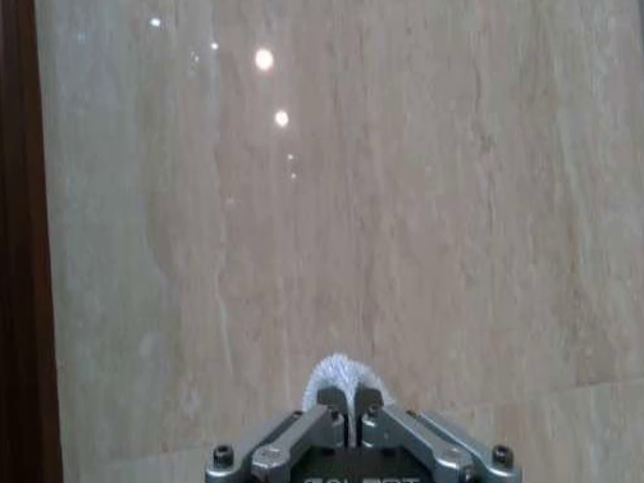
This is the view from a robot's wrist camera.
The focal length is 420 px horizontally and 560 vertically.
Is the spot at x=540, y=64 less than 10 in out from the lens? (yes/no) no
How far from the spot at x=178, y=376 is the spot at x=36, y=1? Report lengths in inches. 10 in
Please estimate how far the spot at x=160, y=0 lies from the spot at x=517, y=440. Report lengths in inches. 16 in
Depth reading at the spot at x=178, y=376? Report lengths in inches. 13 in
